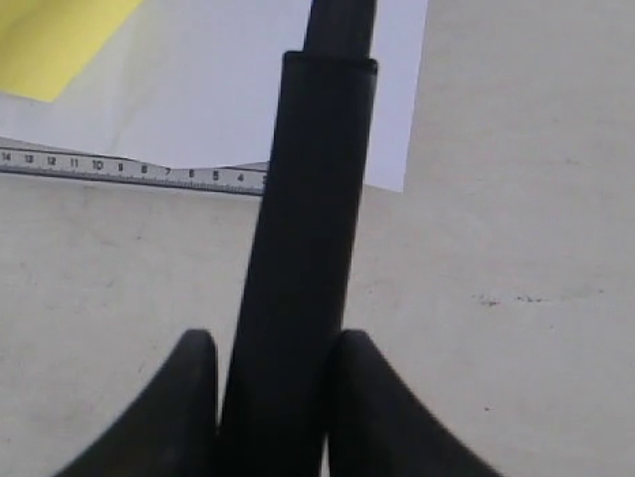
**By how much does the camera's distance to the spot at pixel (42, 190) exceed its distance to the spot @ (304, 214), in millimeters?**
194mm

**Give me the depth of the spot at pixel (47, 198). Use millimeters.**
317mm

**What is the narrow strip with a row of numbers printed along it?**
It looks like a ruler, partly covered by other things.

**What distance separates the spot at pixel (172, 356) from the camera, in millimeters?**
106mm

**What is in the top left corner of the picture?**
a yellow sheet, probably paper

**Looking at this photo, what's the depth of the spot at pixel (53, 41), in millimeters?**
237mm

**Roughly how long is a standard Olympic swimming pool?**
An Olympic swimming pool is 50 metres long.

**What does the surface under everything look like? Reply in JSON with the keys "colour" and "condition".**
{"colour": "pale grey-beige", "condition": "marked with small dark specks and scuffs"}

